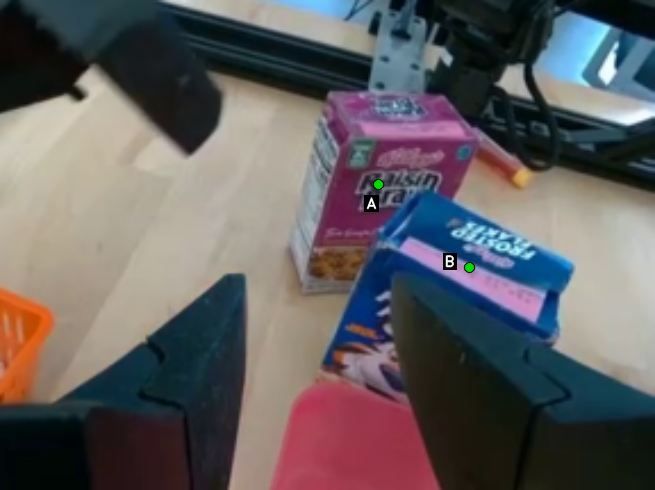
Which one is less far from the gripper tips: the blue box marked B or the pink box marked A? blue box
